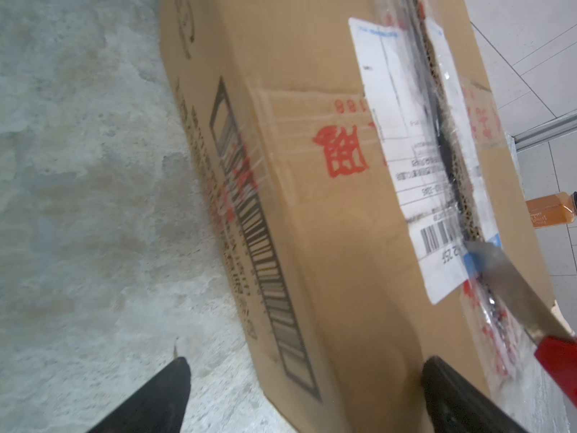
> Camera view: the printed barcode at (438, 233) left or right of the gripper?
Right
> Lining up with the white shipping label at (395, 98) — what's the left/right and up/down move for the gripper?
Right 4.3 centimeters; up 8.9 centimeters
> Does the extended centerline of the gripper come within 4 centimeters of the grey blade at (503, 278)? Answer yes or no.
No
> How far in front of the end effector tip, along its axis, is the printed barcode at (438, 233)?
3.8 centimeters
> please estimate depth for the white shipping label at (395, 98)
11.2 centimeters
